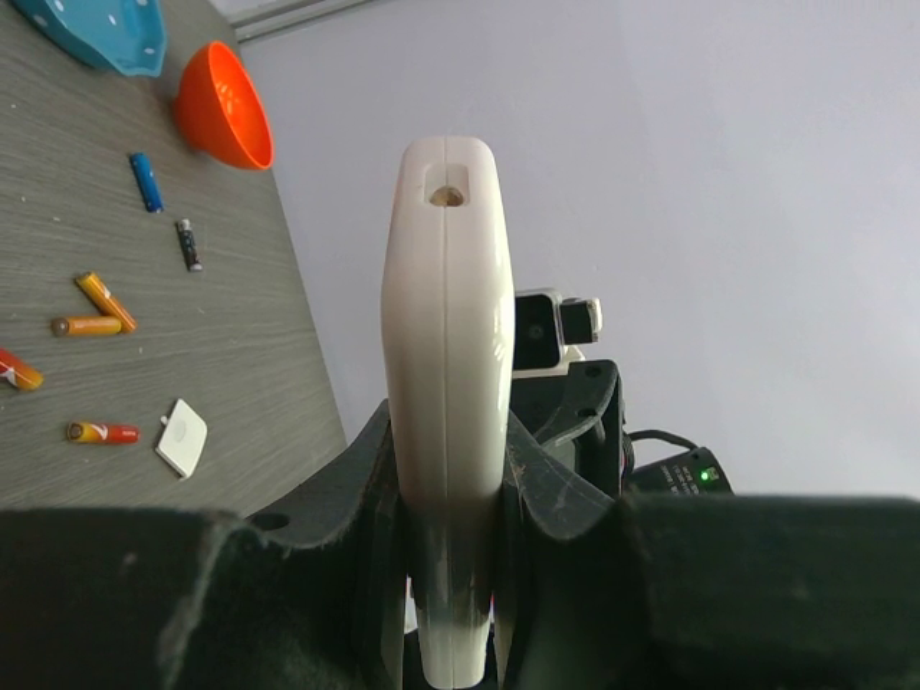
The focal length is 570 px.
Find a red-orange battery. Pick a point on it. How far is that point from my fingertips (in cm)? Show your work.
Where the fingertips would meet: pixel (448, 417), depth: about 14.9 cm
Red-orange battery: pixel (81, 431), depth: about 28.7 cm
Ahead = object depth - fingertip depth = 28.7 - 14.9 = 13.8 cm
Right of the fingertips: about -19.2 cm
Down from the fingertips: about 2.5 cm
Total distance = sqrt(ahead^2 + right^2 + down^2) = sqrt(13.8^2 + (-19.2)^2 + 2.5^2) = 23.8 cm
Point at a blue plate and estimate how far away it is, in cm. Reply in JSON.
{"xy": [109, 35], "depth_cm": 41.3}
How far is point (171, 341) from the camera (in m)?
0.40
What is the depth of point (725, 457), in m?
0.75
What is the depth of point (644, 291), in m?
0.75
